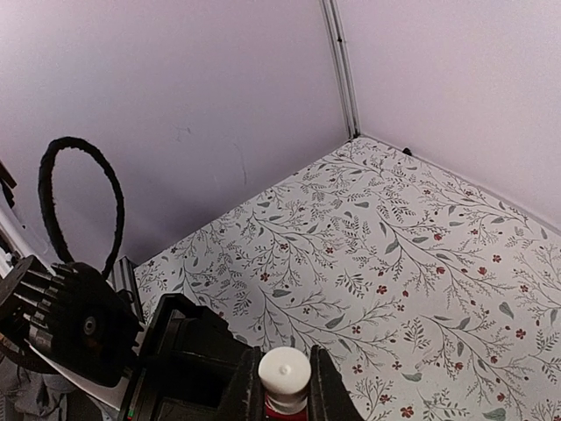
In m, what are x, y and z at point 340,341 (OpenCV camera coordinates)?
(0.086, 0.192, 0.400)

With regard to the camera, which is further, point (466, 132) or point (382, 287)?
point (466, 132)

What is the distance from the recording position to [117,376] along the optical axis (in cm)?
9.6

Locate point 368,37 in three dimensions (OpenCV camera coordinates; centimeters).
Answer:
(20.8, -41.0, 61.4)

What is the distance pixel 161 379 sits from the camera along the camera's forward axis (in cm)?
12.1

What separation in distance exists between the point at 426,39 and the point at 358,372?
0.605 m

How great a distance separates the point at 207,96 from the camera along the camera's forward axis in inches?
24.51

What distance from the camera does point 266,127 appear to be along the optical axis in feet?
2.410

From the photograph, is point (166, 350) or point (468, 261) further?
point (468, 261)

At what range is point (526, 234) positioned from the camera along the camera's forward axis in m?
0.419

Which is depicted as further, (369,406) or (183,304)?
(369,406)

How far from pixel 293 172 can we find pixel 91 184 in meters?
0.532

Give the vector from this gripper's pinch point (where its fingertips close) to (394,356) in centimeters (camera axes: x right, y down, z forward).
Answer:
(15.4, 15.0, 26.3)

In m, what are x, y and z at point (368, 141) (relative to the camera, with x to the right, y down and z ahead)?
(0.240, -0.186, 0.789)

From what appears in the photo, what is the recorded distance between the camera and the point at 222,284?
54.2 centimetres

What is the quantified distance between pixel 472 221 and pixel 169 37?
2.303ft

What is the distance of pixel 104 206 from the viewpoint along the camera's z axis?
607 millimetres

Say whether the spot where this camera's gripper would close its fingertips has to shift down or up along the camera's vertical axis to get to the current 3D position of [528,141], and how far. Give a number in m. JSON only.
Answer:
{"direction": "up", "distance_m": 0.175}

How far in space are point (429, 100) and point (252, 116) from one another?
418mm

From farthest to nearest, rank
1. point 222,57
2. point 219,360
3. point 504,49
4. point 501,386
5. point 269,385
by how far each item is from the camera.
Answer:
point 222,57 → point 504,49 → point 501,386 → point 219,360 → point 269,385

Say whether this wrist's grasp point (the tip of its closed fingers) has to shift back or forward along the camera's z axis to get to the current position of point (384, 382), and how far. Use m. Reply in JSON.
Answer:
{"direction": "forward", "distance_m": 0.240}

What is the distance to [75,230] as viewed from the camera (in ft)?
1.931

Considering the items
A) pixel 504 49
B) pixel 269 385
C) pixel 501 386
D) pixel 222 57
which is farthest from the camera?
pixel 222 57

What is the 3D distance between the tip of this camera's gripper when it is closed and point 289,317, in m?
0.381

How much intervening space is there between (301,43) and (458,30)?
387mm

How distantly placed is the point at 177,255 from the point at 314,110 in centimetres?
51.2

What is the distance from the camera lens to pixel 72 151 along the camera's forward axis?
20.35 inches
